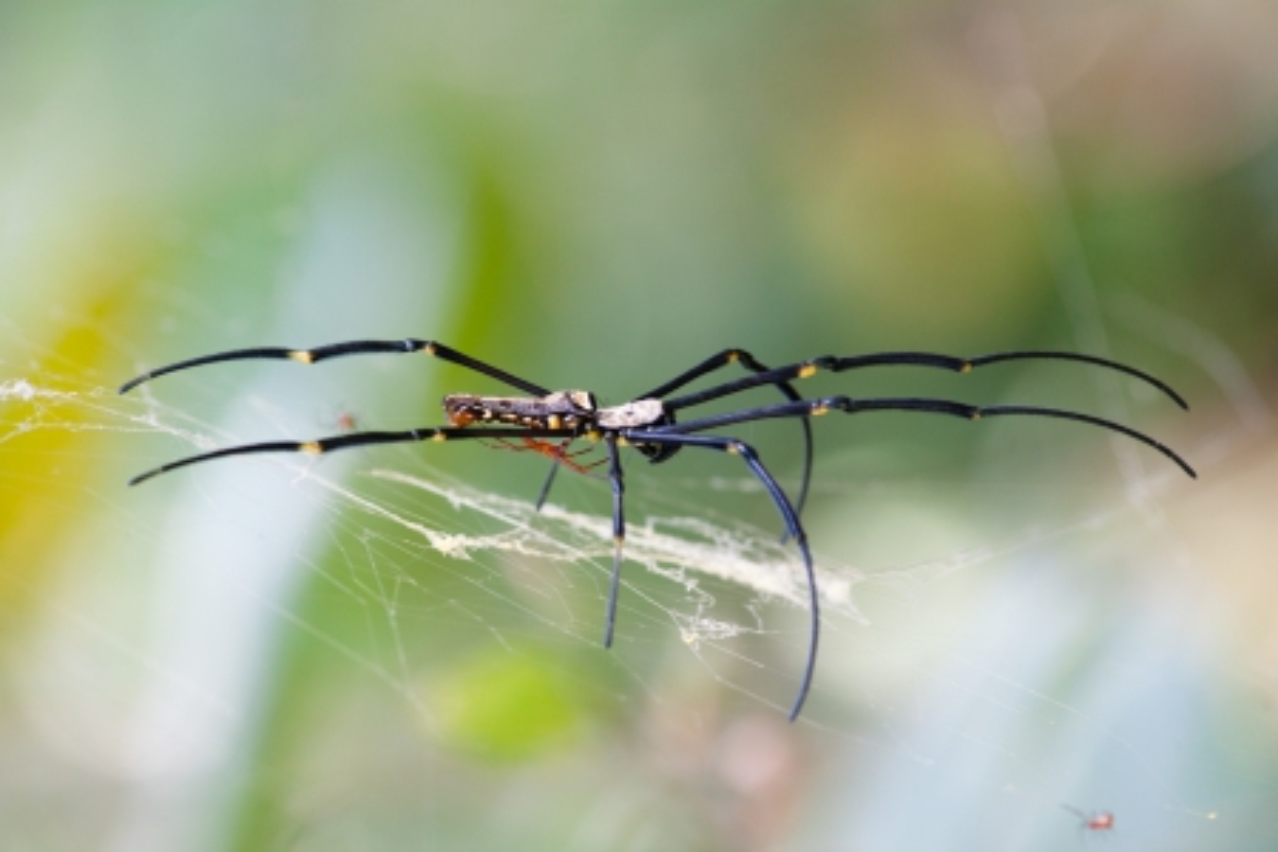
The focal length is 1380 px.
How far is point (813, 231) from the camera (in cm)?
23.9
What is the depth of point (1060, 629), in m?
0.198
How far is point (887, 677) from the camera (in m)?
0.193
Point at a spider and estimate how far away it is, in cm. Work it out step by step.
Pixel: (657, 424)
Endpoints: (120, 390), (1185, 407)
Apparent size = sqrt((1185 - 120)^2 + (407 - 390)^2) = 1065 px
Physical size: about 13.8 cm
Depth = focal length * physical size / apparent size = 1380 * 13.8 / 1065 = 17.9 cm
